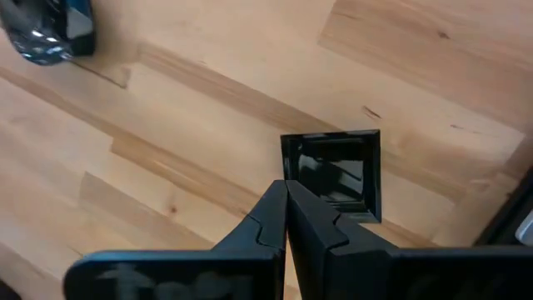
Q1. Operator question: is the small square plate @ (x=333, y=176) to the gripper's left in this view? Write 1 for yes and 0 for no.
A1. 0

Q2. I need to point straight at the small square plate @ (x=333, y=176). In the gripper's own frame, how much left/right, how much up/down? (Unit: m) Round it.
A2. The alignment correction needed for the small square plate @ (x=333, y=176) in the end effector's frame is 0.04 m to the right and 0.03 m down.

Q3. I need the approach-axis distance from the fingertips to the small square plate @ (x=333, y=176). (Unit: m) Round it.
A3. The along-axis distance from the fingertips to the small square plate @ (x=333, y=176) works out to 0.08 m.

